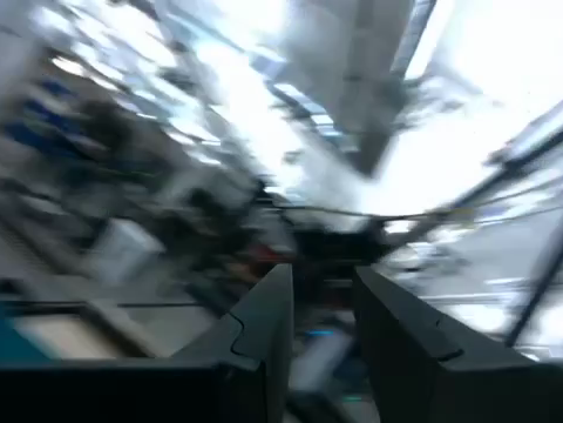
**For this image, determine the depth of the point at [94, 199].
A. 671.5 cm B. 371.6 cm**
B

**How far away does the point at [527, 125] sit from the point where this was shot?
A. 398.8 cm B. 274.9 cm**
B

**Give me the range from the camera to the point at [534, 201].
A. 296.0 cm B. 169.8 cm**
A

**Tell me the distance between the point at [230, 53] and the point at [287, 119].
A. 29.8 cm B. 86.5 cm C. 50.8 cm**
B

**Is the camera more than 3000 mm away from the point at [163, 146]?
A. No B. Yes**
B

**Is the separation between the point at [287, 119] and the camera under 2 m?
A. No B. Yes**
A

